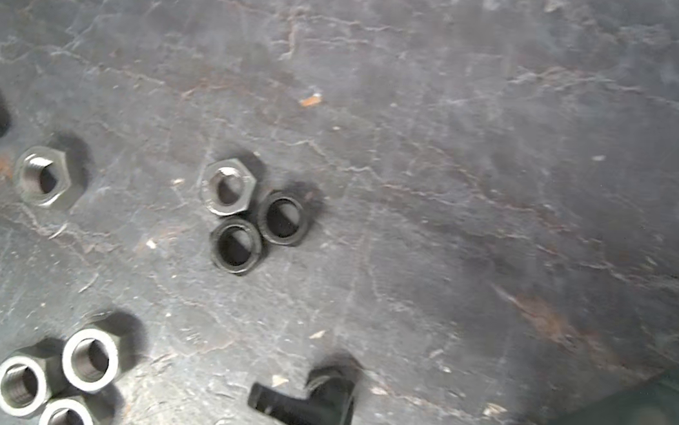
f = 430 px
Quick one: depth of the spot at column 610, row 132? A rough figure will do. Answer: 7 inches.
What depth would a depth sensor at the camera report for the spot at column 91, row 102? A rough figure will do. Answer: 7 inches.
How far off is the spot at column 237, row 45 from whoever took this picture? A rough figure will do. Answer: 8 inches.
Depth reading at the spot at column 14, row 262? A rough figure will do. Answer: 7 inches.
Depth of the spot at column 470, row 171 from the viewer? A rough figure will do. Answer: 7 inches.
